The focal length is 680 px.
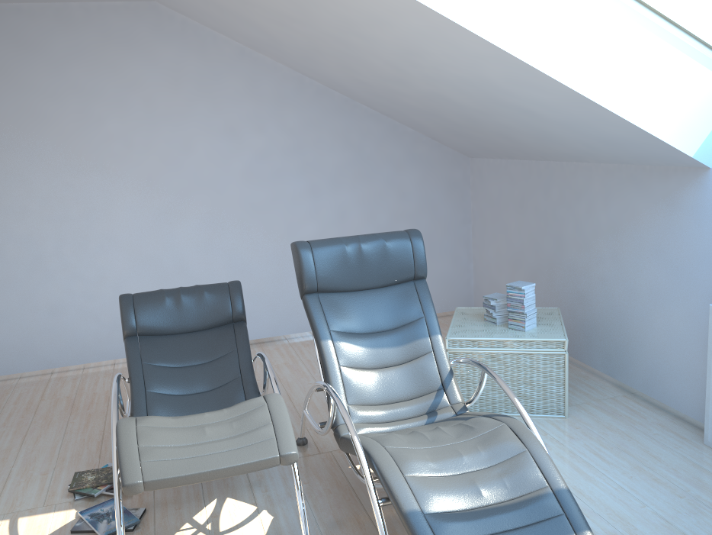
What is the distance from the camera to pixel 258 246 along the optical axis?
19.5ft

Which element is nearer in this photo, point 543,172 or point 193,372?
point 193,372

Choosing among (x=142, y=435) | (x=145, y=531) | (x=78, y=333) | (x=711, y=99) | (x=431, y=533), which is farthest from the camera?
(x=78, y=333)

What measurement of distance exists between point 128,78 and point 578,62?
143 inches

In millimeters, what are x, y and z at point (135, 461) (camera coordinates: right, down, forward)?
(-800, 702, 2440)

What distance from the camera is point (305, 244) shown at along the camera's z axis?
3654 mm

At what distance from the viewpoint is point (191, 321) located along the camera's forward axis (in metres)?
4.04

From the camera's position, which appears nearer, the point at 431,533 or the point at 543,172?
the point at 431,533

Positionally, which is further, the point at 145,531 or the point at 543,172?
the point at 543,172

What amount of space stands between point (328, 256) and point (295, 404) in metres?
1.46

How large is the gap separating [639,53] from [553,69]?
1.63ft

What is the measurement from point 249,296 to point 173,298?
6.38 ft

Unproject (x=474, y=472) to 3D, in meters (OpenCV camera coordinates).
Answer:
(0.47, 0.81, 2.68)

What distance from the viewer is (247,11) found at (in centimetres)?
447

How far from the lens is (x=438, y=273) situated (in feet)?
21.3

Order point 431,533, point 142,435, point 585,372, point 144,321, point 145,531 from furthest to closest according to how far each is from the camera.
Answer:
point 585,372
point 144,321
point 145,531
point 142,435
point 431,533

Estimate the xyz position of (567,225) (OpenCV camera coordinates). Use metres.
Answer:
(1.55, -0.31, 5.00)

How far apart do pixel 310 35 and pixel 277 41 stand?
2.11 feet

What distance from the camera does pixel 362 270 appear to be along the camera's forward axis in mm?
3713

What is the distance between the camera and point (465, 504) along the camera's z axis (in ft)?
8.32

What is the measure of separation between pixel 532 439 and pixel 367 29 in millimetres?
2354

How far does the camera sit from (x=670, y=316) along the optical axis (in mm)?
4088

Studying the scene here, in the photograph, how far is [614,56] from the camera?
3.38 metres
